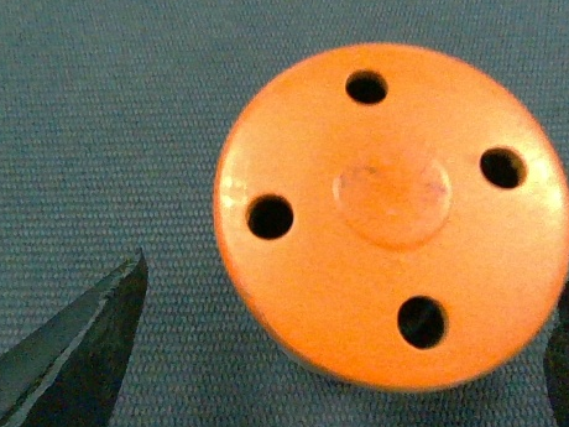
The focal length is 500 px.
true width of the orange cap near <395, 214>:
54 millimetres
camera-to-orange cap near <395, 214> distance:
69 millimetres
